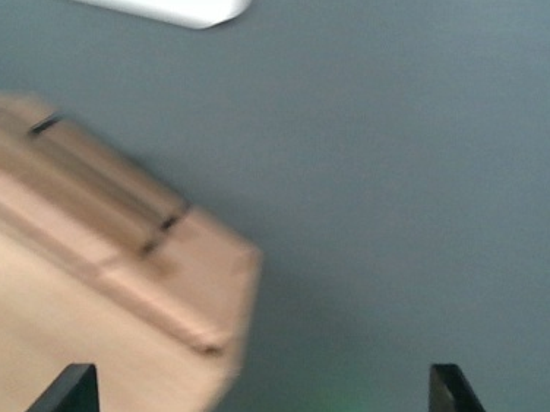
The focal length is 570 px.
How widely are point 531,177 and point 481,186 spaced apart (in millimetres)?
64

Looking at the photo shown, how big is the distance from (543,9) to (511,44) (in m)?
0.056

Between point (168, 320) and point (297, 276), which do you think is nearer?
point (168, 320)

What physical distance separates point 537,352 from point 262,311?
36.5 cm

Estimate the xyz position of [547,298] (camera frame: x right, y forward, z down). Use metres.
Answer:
(0.353, 0.720, 0.120)

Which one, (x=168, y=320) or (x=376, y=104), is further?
(x=376, y=104)

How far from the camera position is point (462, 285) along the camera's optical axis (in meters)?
0.718

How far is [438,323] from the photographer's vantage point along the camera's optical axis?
72.8 centimetres

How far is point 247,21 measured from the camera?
0.664m

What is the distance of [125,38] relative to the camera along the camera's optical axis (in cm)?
66.6

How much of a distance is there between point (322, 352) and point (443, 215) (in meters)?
0.235

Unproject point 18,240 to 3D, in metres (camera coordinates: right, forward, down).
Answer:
(-0.149, 0.334, 0.020)

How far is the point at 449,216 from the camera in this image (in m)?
0.703

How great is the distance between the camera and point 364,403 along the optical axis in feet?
2.454

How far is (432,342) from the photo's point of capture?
2.402ft

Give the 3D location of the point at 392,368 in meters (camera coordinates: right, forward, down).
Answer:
(0.154, 0.739, 0.213)

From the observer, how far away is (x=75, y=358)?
1.138 feet

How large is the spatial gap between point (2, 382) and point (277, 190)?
1.348 feet

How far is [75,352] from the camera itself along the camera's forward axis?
0.347 meters

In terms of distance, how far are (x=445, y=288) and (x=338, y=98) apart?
0.913 ft
